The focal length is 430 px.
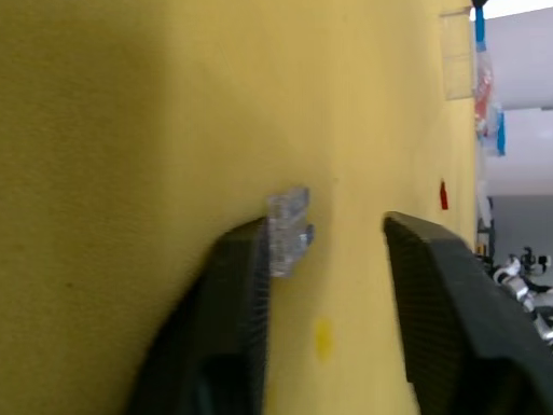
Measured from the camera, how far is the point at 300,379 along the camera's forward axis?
3.98 inches

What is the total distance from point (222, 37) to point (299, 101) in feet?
0.10

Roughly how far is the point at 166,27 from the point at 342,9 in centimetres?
7.7

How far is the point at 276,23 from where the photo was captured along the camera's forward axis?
0.10 metres

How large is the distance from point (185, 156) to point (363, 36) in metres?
0.10

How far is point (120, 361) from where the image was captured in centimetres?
6.2

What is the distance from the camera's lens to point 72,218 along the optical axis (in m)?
0.06

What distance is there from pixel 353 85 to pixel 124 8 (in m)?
0.09

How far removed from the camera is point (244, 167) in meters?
0.09

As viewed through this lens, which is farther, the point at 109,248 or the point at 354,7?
the point at 354,7

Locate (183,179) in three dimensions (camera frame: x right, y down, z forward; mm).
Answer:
(-15, -5, 70)

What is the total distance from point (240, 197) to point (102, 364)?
0.125ft

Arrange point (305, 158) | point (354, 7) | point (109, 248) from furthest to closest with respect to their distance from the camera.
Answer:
1. point (354, 7)
2. point (305, 158)
3. point (109, 248)

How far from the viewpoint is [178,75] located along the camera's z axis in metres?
0.07

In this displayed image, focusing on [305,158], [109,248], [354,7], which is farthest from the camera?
[354,7]

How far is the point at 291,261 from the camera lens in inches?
3.71

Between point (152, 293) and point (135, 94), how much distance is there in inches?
1.19

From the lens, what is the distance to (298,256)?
9.6 cm

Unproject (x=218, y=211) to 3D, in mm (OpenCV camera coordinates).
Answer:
(-11, 1, 79)

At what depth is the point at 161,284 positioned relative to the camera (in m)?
0.07

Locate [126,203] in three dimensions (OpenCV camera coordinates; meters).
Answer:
(-0.022, -0.001, 0.062)

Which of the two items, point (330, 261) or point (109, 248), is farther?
point (330, 261)
